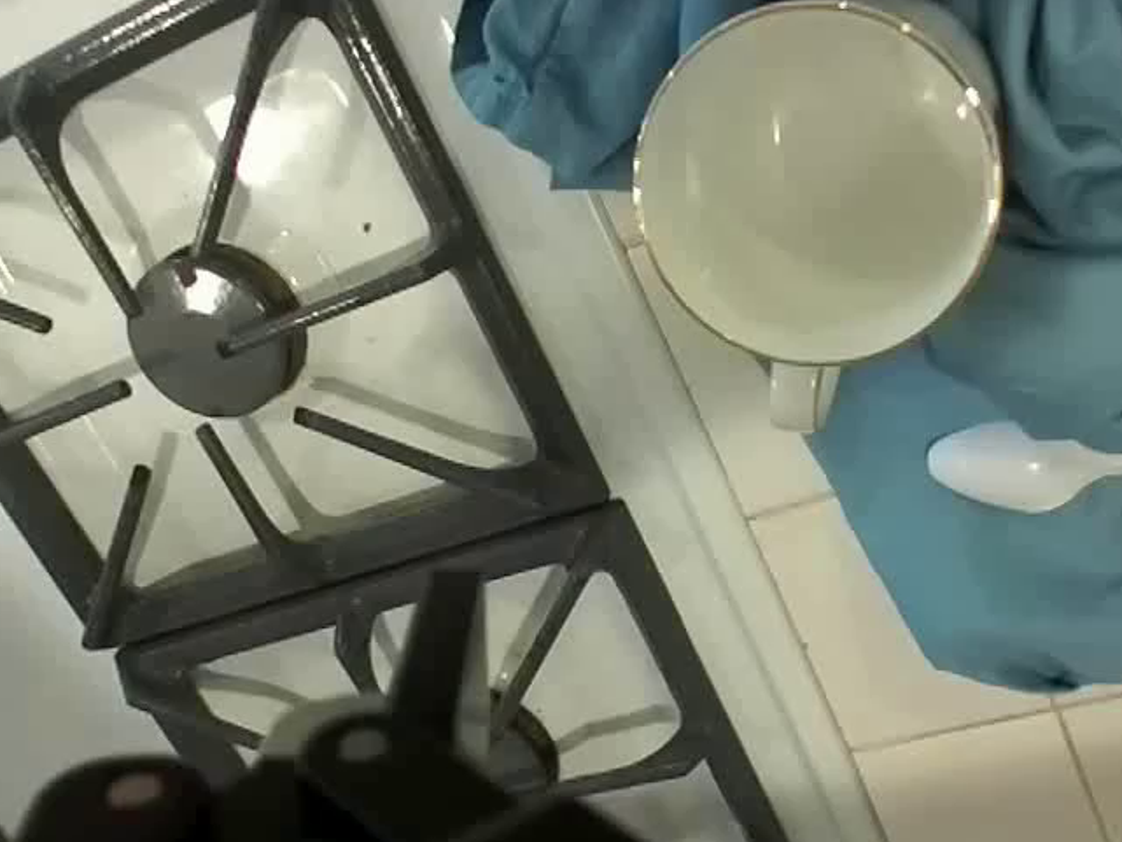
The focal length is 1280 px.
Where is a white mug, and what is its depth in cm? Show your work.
Pixel: (818, 151)
Opposite edges: (701, 40), (946, 310)
Size in the image = √((946 - 701)² + (310 - 40)²) = 365 px
True size ≈ 9.0 cm
Distance = focal length · true size / size in the image = 1280 · 9.0 / 365 = 31.6 cm
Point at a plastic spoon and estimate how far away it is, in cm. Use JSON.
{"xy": [1012, 470], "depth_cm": 42.1}
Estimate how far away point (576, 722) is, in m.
0.568
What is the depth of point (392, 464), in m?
0.532
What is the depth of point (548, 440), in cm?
49.2
